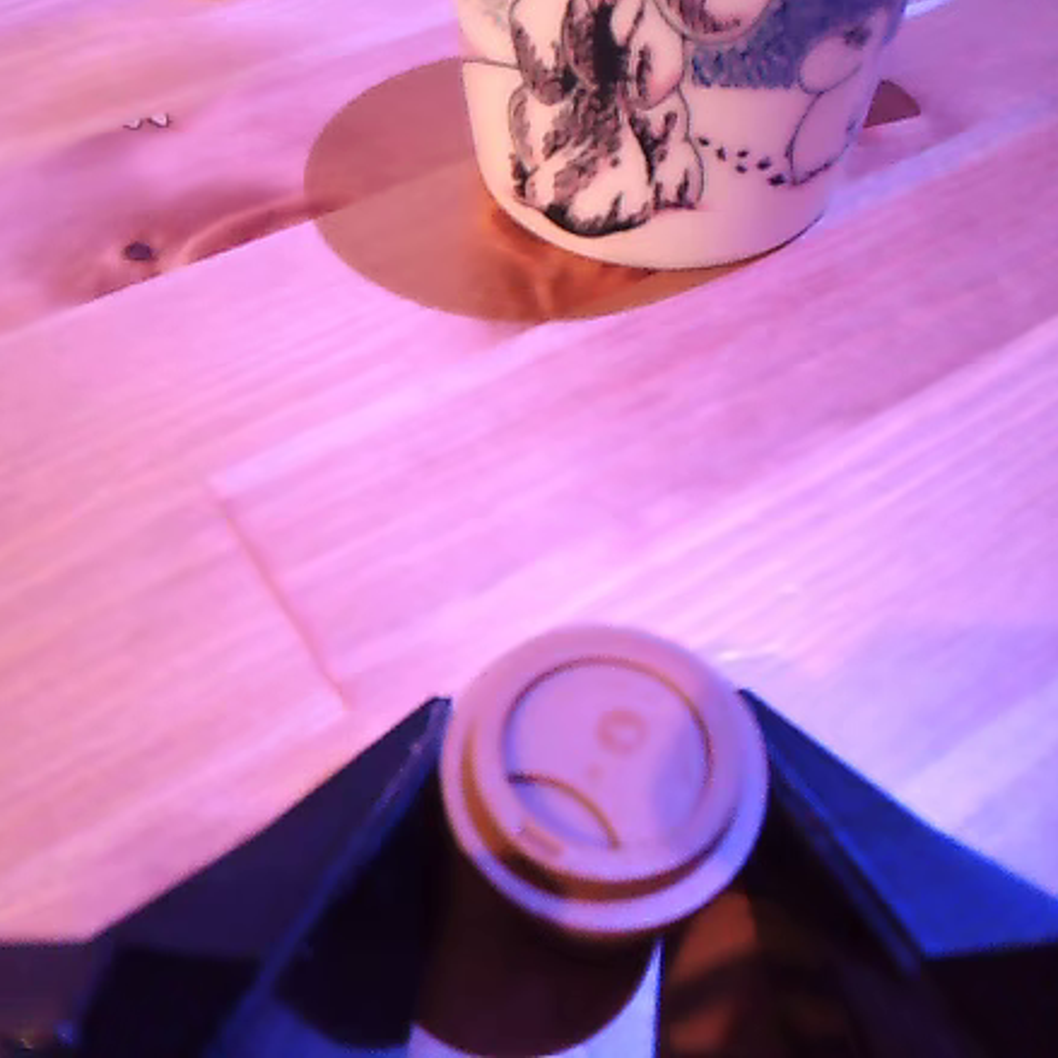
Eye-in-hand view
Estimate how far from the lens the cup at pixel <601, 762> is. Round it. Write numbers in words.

four inches

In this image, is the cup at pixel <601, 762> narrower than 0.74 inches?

no

